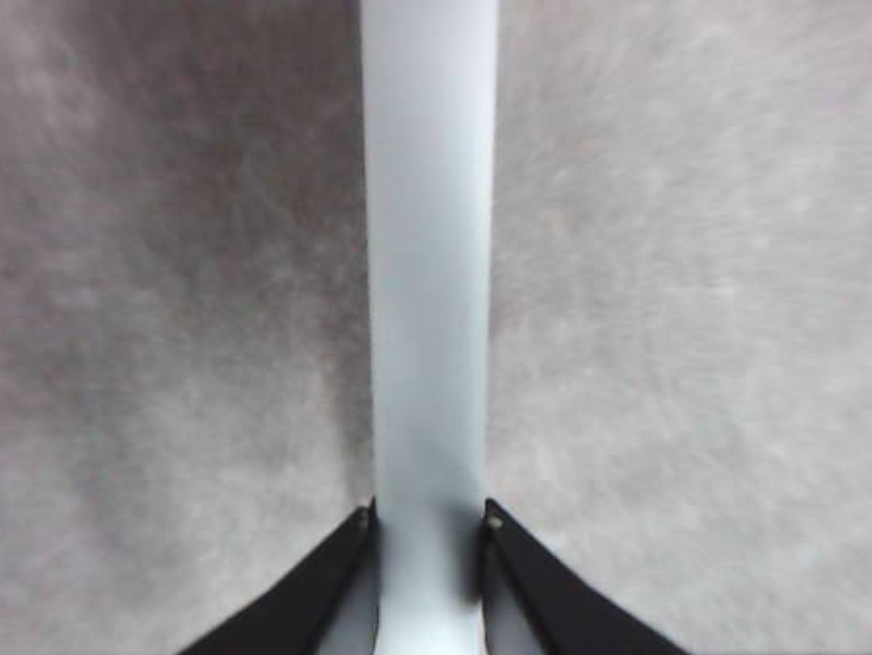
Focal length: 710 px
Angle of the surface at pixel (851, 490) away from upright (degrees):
90°
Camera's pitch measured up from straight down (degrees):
14°
